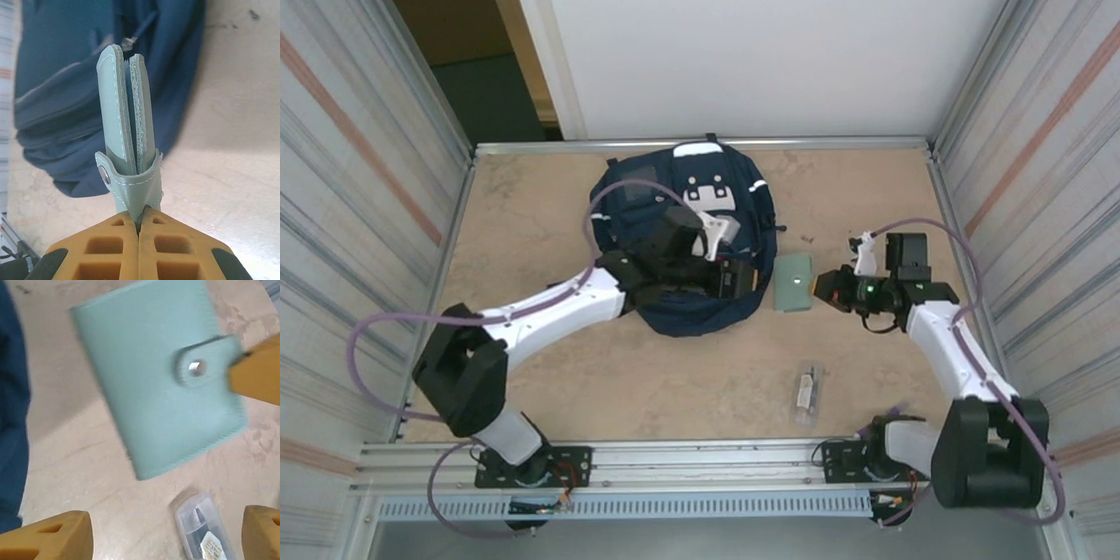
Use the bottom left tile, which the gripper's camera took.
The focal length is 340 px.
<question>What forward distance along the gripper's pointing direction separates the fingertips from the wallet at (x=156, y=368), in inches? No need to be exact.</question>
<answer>~4 in</answer>
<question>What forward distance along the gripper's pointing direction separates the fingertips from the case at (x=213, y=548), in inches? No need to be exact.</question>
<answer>~6 in</answer>
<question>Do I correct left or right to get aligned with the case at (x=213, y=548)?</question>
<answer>right</answer>
